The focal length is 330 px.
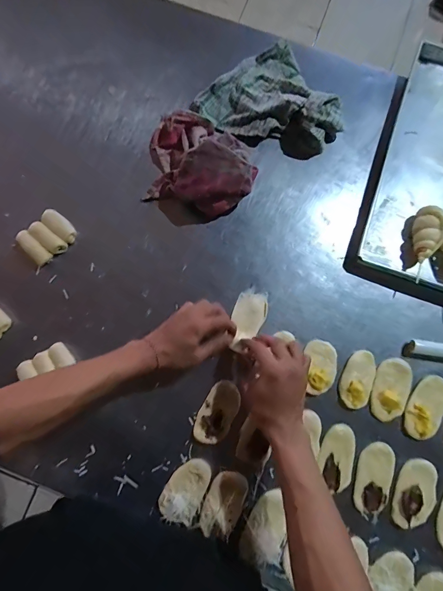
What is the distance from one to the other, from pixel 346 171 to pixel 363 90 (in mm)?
170

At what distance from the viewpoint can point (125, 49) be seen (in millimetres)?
634

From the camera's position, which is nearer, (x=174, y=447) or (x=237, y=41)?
(x=174, y=447)

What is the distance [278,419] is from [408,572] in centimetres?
31.3

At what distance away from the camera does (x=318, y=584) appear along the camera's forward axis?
32.1 cm

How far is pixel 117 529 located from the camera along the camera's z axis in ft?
1.533

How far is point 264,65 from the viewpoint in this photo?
0.618m

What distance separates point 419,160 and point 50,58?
72.5 centimetres

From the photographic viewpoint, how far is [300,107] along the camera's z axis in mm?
547

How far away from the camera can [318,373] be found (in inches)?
20.16

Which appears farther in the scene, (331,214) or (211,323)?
(331,214)

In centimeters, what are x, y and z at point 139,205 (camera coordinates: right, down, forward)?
(-14.6, -16.0, 58.2)

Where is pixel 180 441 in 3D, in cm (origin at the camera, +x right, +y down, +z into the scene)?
(-6.3, 22.7, 50.6)

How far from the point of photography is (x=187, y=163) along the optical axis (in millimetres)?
521

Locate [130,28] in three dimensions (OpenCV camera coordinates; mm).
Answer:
(-176, -518, 632)

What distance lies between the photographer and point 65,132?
606 millimetres

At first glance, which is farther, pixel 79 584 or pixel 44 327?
pixel 44 327

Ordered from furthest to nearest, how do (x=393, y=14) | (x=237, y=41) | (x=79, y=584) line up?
(x=393, y=14) > (x=237, y=41) > (x=79, y=584)

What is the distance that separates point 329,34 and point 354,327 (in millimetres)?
1759

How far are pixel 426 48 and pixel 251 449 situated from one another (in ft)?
2.531

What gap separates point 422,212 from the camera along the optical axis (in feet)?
1.775

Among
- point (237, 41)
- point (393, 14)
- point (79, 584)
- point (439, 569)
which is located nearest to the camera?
point (79, 584)

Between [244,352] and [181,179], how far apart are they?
0.294m
